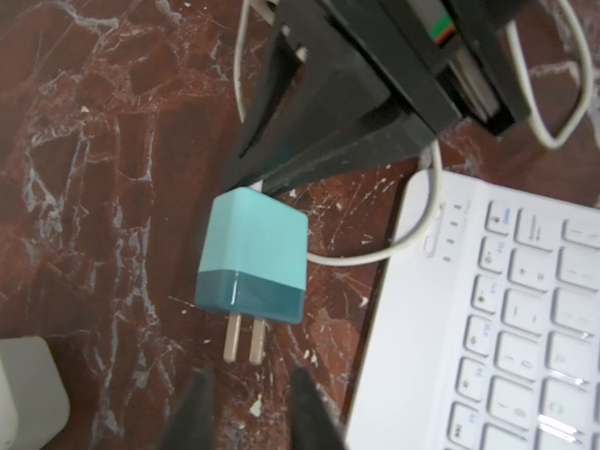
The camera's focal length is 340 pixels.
Using the gripper's own axes, the move from the fingertips to the plug at pixel <251, 277> is 0 millimeters to the left, 8 millimeters up and 35 millimeters forward.
